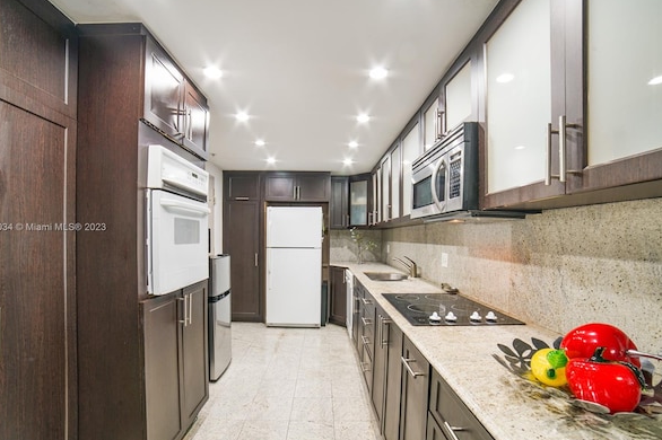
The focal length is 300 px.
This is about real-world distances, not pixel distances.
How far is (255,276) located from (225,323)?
1652 mm

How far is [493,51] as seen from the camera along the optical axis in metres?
1.35

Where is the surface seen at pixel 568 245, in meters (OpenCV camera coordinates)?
(0.97, 0.11, 1.24)

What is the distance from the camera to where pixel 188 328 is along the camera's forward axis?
1903 millimetres

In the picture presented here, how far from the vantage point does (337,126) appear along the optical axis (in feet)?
9.09

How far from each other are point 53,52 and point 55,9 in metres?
0.20

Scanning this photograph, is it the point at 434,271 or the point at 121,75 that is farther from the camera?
the point at 434,271

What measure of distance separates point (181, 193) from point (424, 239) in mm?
2254

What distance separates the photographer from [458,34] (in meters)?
1.52

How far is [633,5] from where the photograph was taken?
0.73m

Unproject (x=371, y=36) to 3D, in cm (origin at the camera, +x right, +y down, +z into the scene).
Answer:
(20, -93, 154)

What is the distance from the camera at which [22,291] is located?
1172mm

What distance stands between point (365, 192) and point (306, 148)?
5.03 feet

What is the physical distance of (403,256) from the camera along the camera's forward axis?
3.74 m

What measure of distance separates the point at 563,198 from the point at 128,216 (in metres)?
1.84

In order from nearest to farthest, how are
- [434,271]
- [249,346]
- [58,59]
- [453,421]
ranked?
[453,421]
[58,59]
[434,271]
[249,346]

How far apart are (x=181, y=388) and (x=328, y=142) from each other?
2550 millimetres

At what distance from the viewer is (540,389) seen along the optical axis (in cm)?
81

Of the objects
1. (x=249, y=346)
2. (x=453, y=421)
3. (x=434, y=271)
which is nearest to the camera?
(x=453, y=421)

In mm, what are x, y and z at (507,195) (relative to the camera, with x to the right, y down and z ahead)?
(699, -94, 1198)

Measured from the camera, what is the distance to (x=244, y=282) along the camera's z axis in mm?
4486

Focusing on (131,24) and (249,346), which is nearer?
(131,24)

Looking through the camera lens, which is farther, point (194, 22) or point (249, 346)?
point (249, 346)
